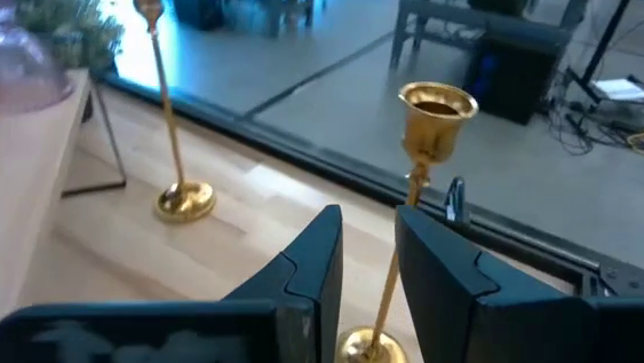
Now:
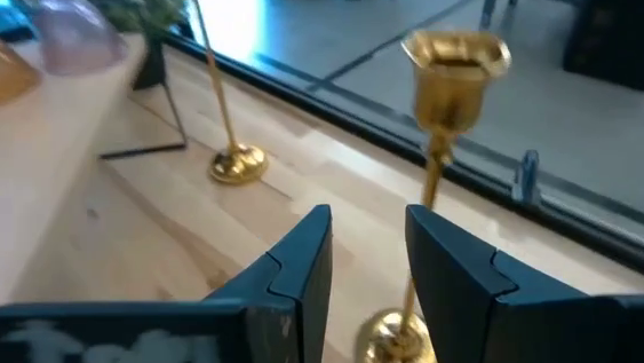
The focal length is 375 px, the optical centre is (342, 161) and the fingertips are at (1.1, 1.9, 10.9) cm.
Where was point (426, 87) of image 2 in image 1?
[414, 125]
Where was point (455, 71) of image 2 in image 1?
[437, 113]
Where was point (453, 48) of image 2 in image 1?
[433, 95]
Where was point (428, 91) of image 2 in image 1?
[416, 128]
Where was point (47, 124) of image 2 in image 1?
out of view
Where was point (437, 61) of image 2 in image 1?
[420, 104]
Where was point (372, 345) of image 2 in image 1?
[346, 361]
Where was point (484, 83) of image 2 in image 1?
[459, 123]
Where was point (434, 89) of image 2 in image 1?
[421, 127]
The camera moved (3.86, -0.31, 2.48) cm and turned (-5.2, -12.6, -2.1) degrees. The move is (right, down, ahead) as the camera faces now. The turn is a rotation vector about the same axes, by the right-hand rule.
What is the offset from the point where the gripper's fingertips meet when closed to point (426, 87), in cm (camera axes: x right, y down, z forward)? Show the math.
Match in image 1: (414, 125)
Lens distortion: small
Corrected for the turn = (414, 125) rotated by (5.2, 12.6, 2.1) degrees = (509, 91)
Disparity in x = 509 − 426 = 83 px
Pixels from centre = 509 − 342 = 167 px
Depth = (focal length × move right − pixels from centre × move ahead) ÷ disparity = (375 × 3.86 − 167 × 2.48) ÷ 83 = (1447.5 − 414.16) ÷ 83 = 1033.34 ÷ 83 = 12.4 cm
Right of the camera = (x − centre x) × depth ÷ focal length = (426 − 342) × 12.4 ÷ 375 = 2.8 cm
Down from the camera = (y − centre y) × depth ÷ focal length = (87 − 161) × 12.4 ÷ 375 = -2.4 cm
From the fingertips = (right, down, depth) − fingertips = (2.8, -2.4, 12.4) − (1.1, 1.9, 10.9) = (1.7, -4.3, 1.5) cm
Between the fingers? no
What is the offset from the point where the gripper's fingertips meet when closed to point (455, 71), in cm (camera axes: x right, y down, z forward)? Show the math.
Match in image 1: (437, 113)
Lens distortion: small
Corrected for the turn = (437, 113) rotated by (5.2, 12.6, 2.1) degrees = (537, 77)
Disparity in x = 537 − 455 = 82 px
Pixels from centre = 537 − 342 = 195 px
Depth = (focal length × move right − pixels from centre × move ahead) ÷ disparity = (375 × 3.86 − 195 × 2.48) ÷ 82 = (1447.5 − 483.6) ÷ 82 = 963.9 ÷ 82 = 11.8 cm
Right of the camera = (x − centre x) × depth ÷ focal length = (455 − 342) × 11.8 ÷ 375 = 3.6 cm
Down from the camera = (y − centre y) × depth ÷ focal length = (71 − 161) × 11.8 ÷ 375 = -2.8 cm
From the fingertips = (right, down, depth) − fingertips = (3.6, -2.8, 11.8) − (1.1, 1.9, 10.9) = (2.5, -4.7, 0.9) cm
Between the fingers? no
